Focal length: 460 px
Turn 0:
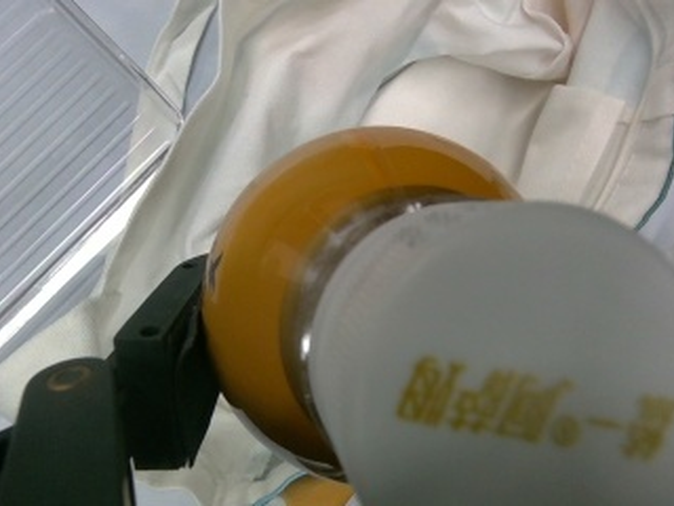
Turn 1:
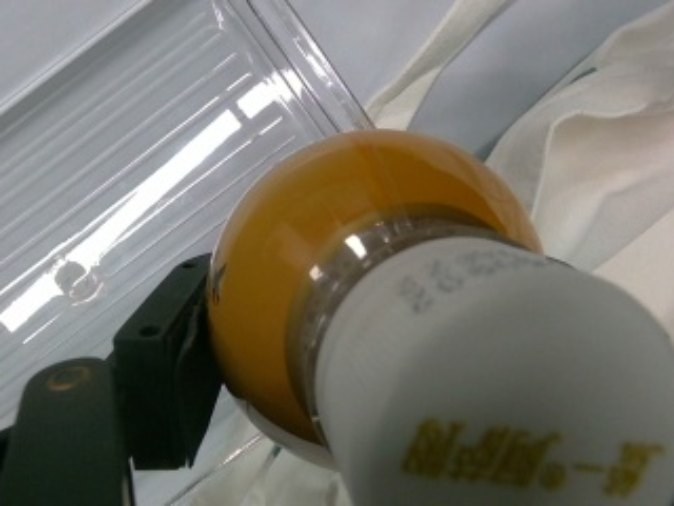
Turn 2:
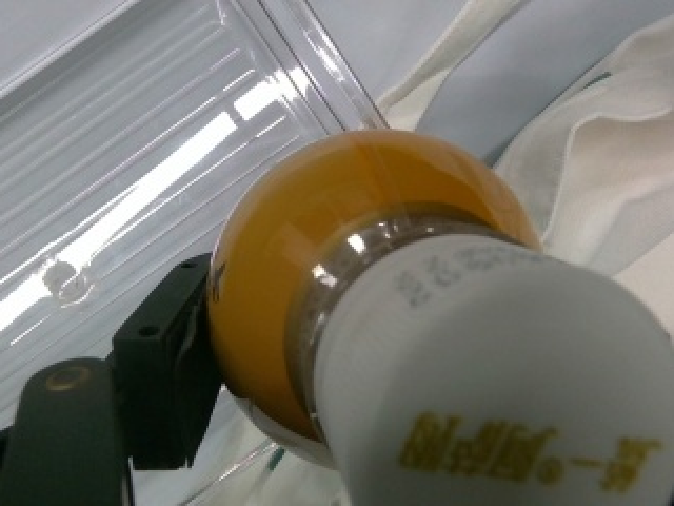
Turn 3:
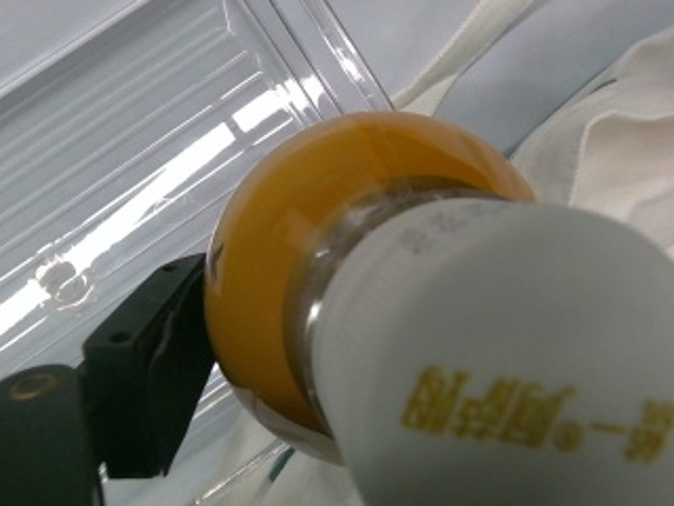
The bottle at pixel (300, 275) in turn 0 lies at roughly 8.2 cm from the camera.
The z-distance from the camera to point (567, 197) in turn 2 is 14.6 cm.
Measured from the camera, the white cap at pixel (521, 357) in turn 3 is 4.7 cm away.
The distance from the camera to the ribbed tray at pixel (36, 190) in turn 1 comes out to 19.0 cm.
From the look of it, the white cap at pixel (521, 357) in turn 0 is 5.2 cm from the camera.
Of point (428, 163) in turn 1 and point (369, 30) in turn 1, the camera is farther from point (369, 30) in turn 1.
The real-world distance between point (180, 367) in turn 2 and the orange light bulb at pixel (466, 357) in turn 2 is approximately 5.5 cm.
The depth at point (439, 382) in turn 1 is 5.2 cm.
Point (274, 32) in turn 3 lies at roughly 18.8 cm from the camera.
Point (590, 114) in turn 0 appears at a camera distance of 23.0 cm.
